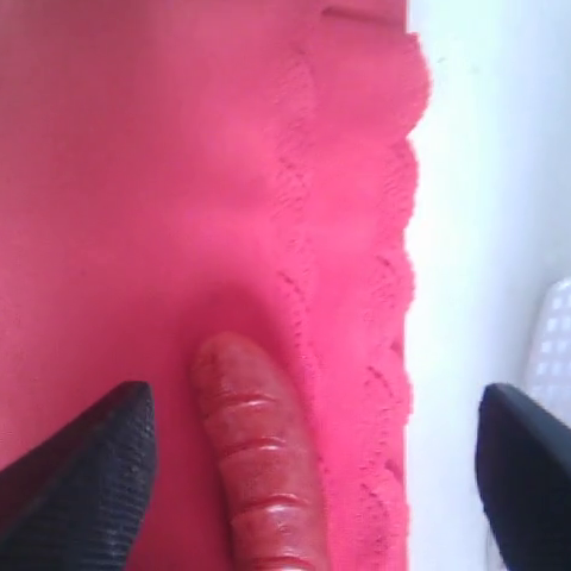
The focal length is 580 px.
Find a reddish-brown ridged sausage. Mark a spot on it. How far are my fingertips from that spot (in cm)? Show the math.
Where the fingertips would meet: at (321, 426), depth ≈ 12.0 cm
Reddish-brown ridged sausage: at (250, 458), depth ≈ 16.3 cm
Ahead = object depth − fingertip depth = 16.3 − 12.0 = 4.3 cm
Right of the fingertips ≈ -1.9 cm
Down from the fingertips ≈ 2.1 cm
Total distance = √(ahead² + right² + down²) = √(4.3² + (-1.9)² + 2.1²) = 5.1 cm
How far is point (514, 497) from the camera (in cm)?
10.1
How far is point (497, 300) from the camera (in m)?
0.233
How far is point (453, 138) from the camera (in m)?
0.233
